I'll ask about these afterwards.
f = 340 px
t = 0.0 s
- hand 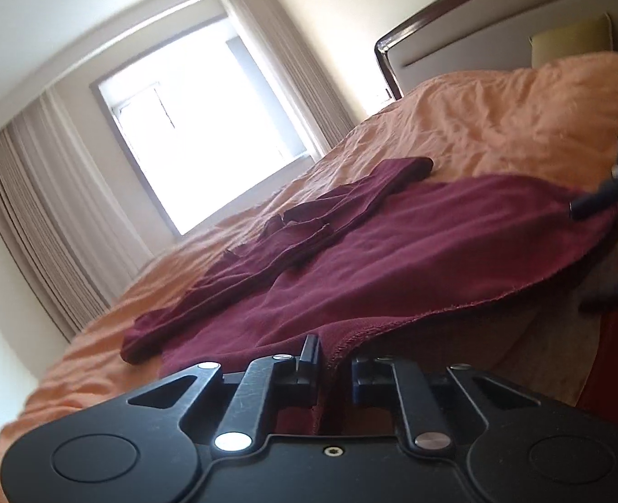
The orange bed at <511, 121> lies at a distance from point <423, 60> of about 4.8 ft.
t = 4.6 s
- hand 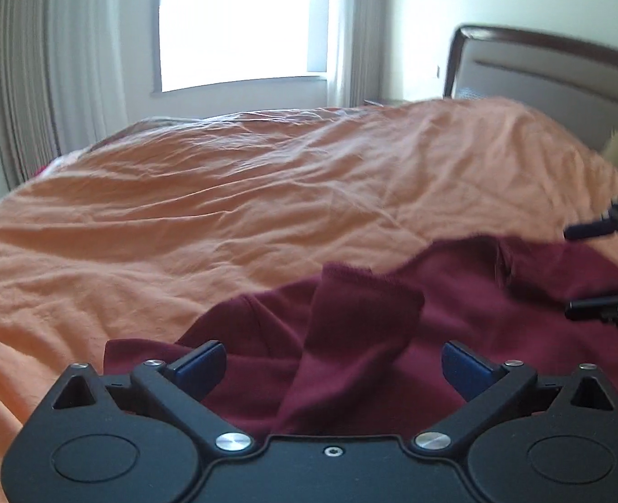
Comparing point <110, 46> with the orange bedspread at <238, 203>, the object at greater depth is point <110, 46>.
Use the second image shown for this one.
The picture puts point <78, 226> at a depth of 1.2 ft.
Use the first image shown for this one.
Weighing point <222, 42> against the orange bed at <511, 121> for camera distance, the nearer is the orange bed at <511, 121>.
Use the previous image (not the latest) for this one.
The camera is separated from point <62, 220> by 7.7 ft.
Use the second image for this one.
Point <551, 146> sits 2.1 ft from the camera.
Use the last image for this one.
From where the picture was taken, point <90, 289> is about 0.9 ft away.
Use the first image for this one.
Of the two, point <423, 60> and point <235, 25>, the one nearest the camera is point <423, 60>.
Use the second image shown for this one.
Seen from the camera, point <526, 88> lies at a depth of 4.3 ft.
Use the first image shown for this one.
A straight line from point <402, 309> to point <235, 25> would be 11.2 ft long.
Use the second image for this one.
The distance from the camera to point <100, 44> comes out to 5.8 ft.
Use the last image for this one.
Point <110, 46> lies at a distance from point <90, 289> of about 8.1 ft.
